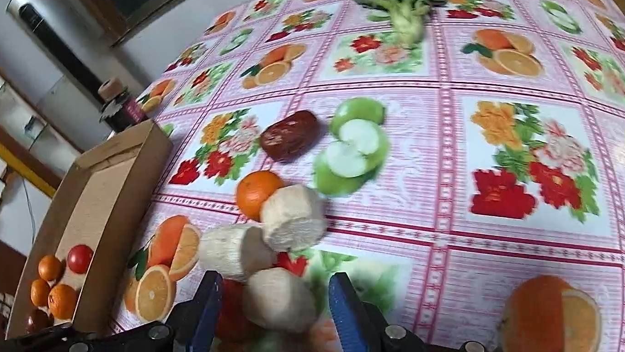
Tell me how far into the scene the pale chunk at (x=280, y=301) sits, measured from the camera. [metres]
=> About 0.112 metres
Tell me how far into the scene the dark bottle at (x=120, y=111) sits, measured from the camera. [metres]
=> About 0.342 metres
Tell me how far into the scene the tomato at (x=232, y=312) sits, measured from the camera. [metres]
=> About 0.153 metres
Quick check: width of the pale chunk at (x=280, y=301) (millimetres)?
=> About 34 millimetres
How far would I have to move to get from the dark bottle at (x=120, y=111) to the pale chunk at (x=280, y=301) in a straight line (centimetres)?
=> About 36.2 centimetres
